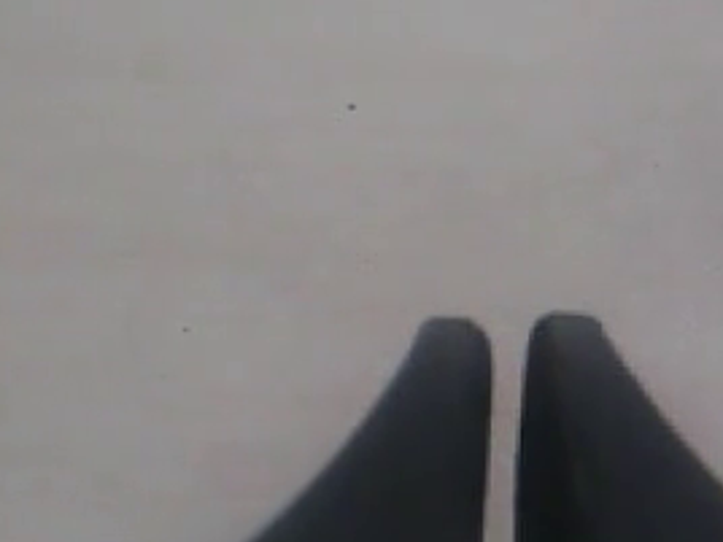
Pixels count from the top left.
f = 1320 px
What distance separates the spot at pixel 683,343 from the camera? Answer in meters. 0.389 m from the camera.
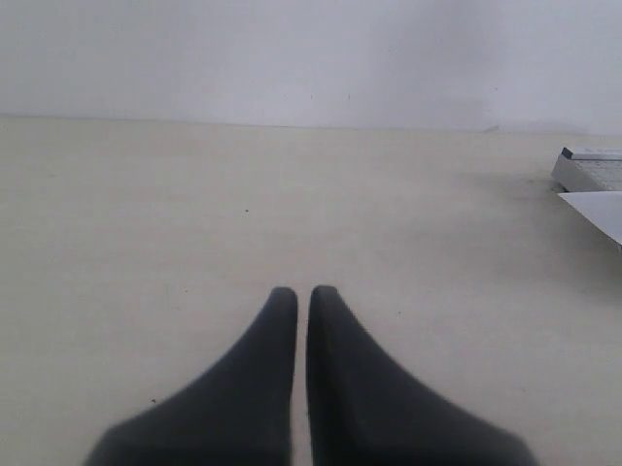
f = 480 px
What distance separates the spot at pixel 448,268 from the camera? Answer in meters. 0.433 m from the camera.
